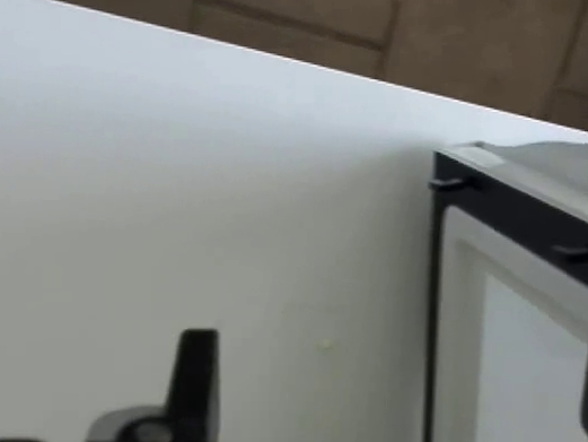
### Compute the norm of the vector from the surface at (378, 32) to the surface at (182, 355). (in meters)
I get 1.222 m.

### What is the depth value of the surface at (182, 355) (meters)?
Roughly 0.146 m.

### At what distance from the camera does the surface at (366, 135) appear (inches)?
23.8 in or so.

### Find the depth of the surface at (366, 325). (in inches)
Looks like 25.6 in.

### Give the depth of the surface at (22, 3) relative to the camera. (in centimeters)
53.2 cm or so.

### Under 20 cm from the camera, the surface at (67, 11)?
No

